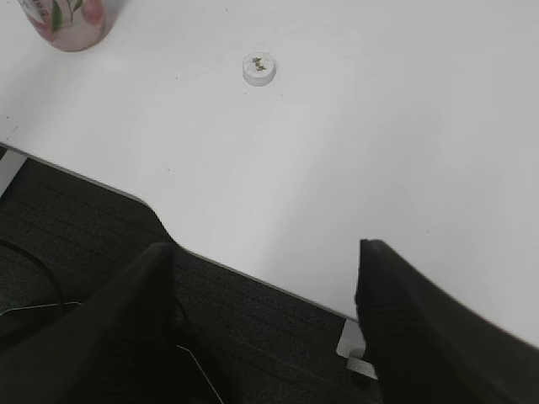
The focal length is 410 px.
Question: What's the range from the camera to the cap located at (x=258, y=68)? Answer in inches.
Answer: About 14.6 in from the camera.

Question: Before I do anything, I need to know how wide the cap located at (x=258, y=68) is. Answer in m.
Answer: Around 0.030 m across.

